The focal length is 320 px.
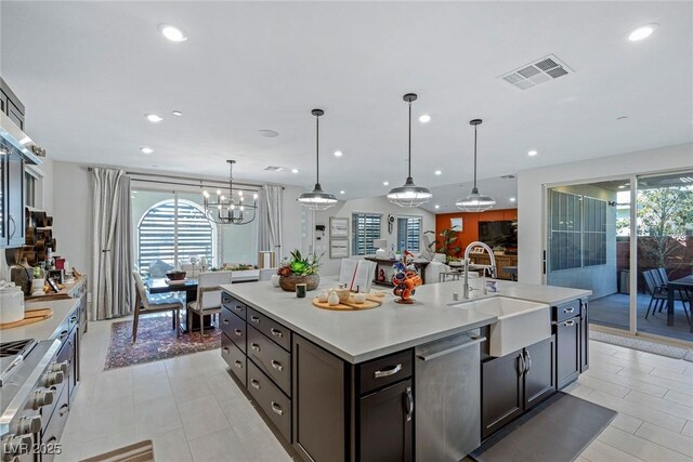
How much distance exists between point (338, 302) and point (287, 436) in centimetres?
92

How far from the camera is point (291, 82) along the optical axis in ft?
8.23

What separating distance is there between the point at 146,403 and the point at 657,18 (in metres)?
4.48

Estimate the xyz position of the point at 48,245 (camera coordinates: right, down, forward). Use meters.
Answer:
(-3.82, 0.18, 4.09)

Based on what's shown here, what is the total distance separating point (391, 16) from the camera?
174 cm

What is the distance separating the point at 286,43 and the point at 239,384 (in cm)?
295

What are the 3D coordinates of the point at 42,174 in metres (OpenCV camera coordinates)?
(-4.41, -0.82, 4.64)

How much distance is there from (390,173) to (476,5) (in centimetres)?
452

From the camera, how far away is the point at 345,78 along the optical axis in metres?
2.44

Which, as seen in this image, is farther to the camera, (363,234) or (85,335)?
(363,234)

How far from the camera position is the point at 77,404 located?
275 centimetres

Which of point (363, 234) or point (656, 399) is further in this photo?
point (363, 234)

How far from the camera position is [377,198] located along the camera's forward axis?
12242mm

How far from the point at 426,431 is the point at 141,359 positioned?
3428mm

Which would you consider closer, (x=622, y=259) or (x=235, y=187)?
(x=622, y=259)

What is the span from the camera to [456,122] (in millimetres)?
3371

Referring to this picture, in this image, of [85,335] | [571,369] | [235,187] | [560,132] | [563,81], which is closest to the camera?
[563,81]

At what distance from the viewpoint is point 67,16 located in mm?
1752

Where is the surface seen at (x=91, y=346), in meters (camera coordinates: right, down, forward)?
(-3.28, 1.49, 4.11)

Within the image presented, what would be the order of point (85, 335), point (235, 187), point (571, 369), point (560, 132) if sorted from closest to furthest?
point (571, 369), point (560, 132), point (85, 335), point (235, 187)

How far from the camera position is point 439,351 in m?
1.78

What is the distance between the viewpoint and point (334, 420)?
5.23 ft

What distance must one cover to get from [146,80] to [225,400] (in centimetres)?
272
